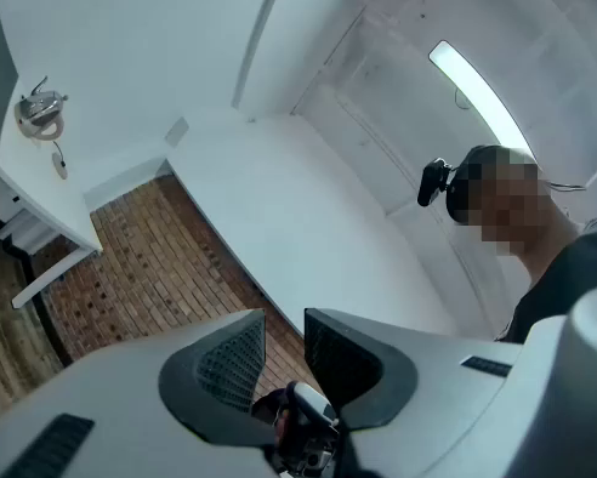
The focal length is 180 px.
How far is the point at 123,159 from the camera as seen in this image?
2.790 ft

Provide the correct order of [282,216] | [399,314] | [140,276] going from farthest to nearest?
[399,314] > [282,216] > [140,276]

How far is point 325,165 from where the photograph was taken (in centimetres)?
182.9

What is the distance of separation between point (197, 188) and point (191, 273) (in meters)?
0.58

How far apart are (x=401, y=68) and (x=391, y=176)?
111.5 centimetres

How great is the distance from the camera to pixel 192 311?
1.01 metres

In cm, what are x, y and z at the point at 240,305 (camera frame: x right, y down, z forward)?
(-38.3, 45.5, 117.7)

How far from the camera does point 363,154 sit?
1.82m

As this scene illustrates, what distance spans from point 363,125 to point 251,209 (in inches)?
57.19

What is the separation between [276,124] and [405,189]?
5.068 feet

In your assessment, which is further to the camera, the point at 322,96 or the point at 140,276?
the point at 322,96

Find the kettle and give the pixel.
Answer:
[41,111]

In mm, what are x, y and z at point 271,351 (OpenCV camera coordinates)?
(-176, 780, 1166)

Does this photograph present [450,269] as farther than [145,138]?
Yes

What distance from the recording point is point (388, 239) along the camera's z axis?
1.93 m

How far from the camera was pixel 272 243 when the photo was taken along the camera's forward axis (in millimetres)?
1272

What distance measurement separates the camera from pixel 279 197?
142.4 cm

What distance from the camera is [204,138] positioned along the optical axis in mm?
1203
